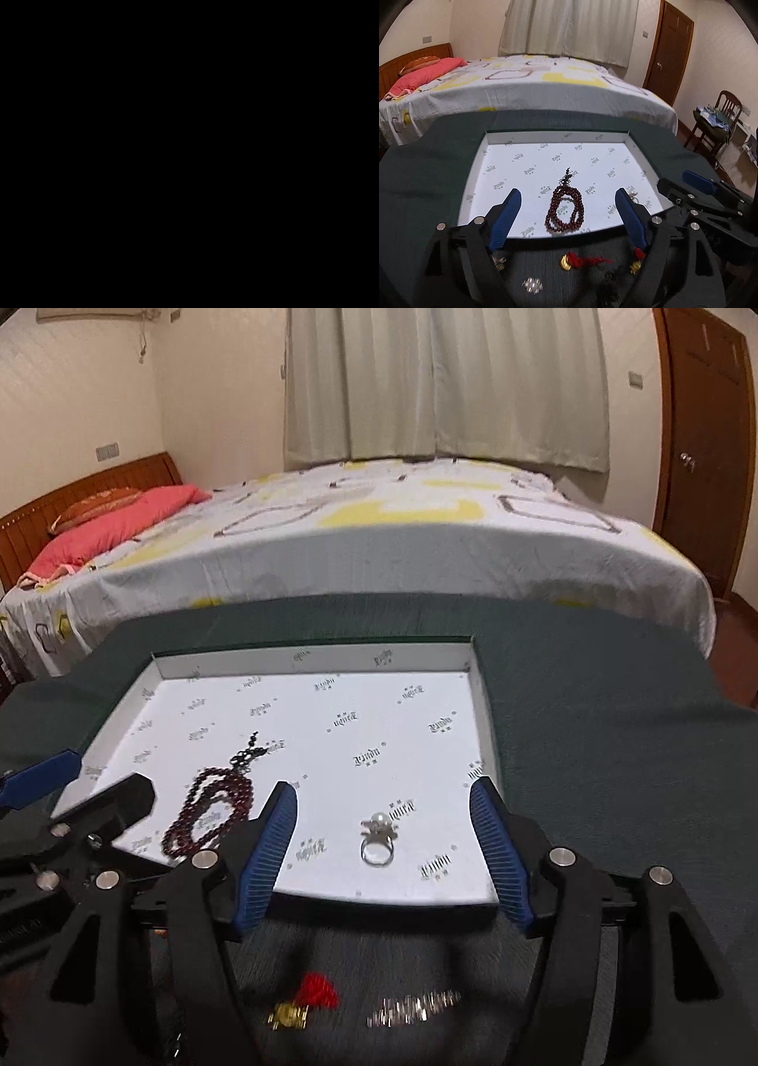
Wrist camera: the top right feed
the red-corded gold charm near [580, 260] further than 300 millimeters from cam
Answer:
No.
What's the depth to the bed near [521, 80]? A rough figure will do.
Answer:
0.46 meters.
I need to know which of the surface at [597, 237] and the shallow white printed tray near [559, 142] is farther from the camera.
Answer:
The shallow white printed tray near [559, 142].
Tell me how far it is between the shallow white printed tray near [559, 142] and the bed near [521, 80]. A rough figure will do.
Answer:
0.32 meters.
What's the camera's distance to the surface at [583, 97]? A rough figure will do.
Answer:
0.48 meters.
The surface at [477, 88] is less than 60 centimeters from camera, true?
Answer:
Yes.
